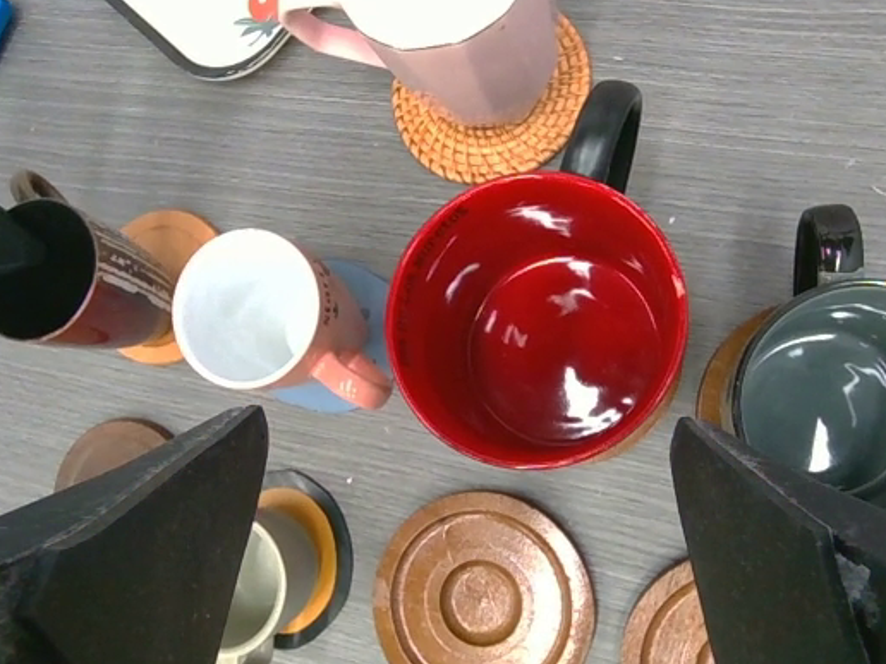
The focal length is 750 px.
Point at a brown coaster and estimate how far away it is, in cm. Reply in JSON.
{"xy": [485, 589], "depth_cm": 36.0}
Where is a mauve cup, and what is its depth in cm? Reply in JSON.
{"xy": [90, 301], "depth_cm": 32.8}
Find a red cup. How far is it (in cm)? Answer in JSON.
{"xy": [540, 302], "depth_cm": 35.2}
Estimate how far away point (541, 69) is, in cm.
33.2
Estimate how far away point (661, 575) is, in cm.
34.5
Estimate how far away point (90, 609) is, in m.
0.09
